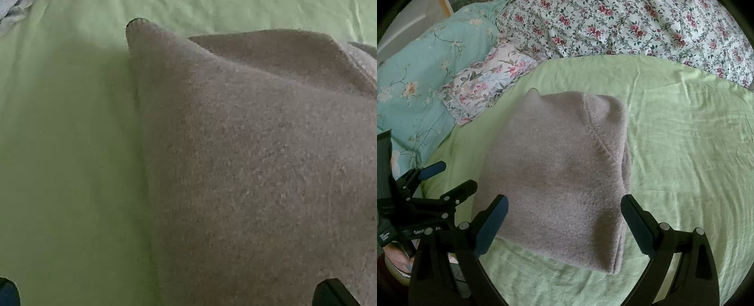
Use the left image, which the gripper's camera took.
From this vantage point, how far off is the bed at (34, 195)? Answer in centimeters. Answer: 24.6 cm or so.
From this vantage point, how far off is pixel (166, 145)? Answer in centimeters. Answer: 19.8 cm or so.
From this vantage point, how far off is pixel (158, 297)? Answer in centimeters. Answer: 18.9 cm or so.
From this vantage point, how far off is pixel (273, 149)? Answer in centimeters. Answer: 18.5 cm or so.
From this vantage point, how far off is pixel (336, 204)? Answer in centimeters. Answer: 16.6 cm or so.
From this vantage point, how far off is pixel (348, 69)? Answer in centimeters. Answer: 25.2 cm or so.
